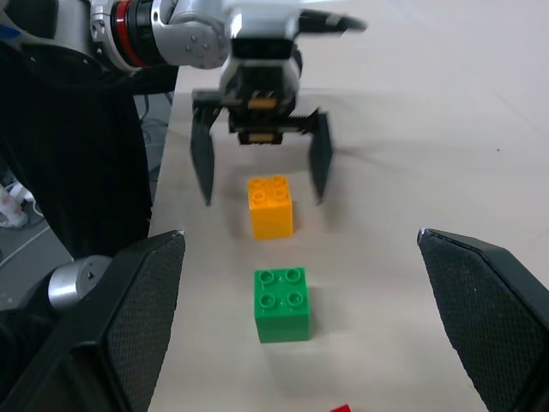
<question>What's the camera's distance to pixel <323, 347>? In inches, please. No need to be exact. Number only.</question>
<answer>8</answer>
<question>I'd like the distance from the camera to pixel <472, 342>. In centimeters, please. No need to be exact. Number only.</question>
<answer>8</answer>
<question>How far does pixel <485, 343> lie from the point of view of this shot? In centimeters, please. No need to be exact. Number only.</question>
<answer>7</answer>
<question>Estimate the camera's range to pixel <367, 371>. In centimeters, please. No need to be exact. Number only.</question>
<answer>19</answer>
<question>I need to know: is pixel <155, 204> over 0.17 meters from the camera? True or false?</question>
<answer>true</answer>
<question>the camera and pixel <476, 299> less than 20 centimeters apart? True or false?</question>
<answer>true</answer>
